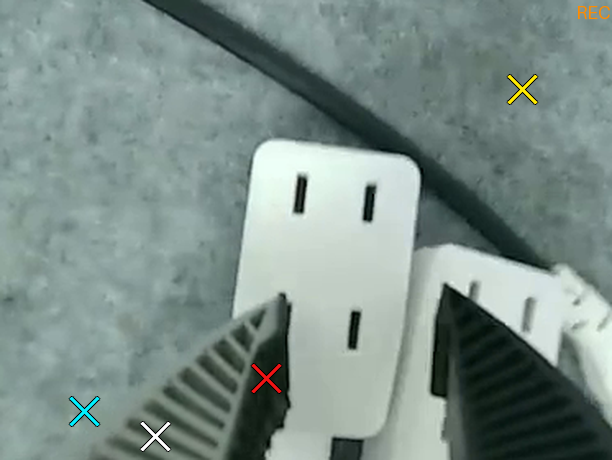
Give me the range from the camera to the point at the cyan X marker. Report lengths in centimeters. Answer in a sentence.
The range from the camera to the point at the cyan X marker is 14.4 cm.
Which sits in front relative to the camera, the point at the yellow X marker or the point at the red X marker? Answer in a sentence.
Between the point at the yellow X marker and the point at the red X marker, the one that comes first in depth is the point at the red X marker.
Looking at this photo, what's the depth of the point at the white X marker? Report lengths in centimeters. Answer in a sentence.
The camera sees the point at the white X marker at a depth of 9.5 cm.
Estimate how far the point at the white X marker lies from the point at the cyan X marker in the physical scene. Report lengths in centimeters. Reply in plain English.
Straight-line distance, the point at the cyan X marker to the point at the white X marker: 5.4 cm.
